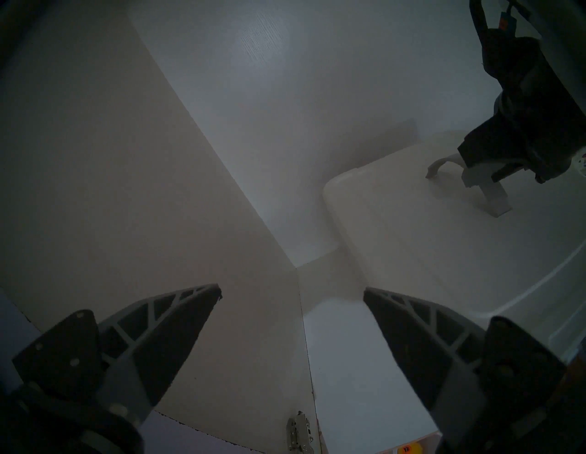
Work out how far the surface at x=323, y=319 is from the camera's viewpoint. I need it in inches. The surface at x=323, y=319 sits about 20.2 inches away.
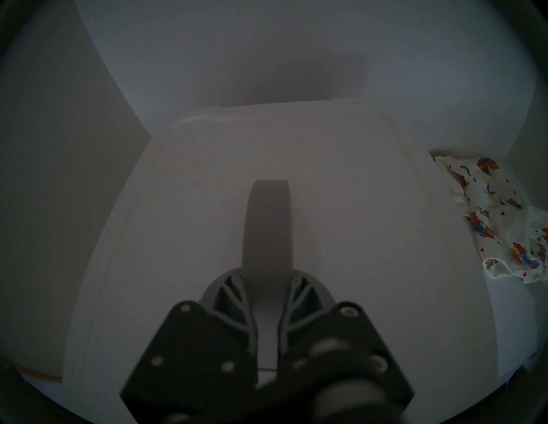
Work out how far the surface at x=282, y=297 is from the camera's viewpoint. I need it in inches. The surface at x=282, y=297 sits about 3.9 inches away.
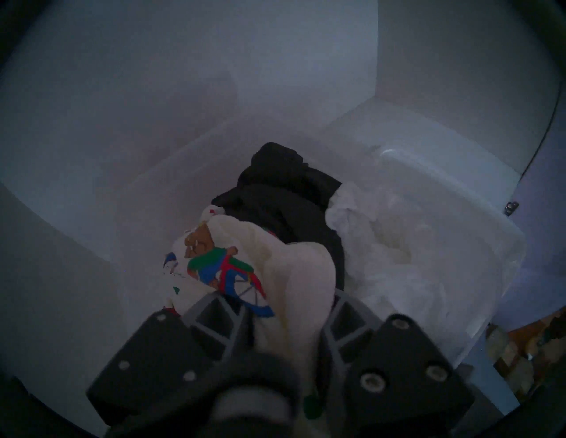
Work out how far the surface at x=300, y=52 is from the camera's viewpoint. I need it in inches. The surface at x=300, y=52 sits about 18.0 inches away.
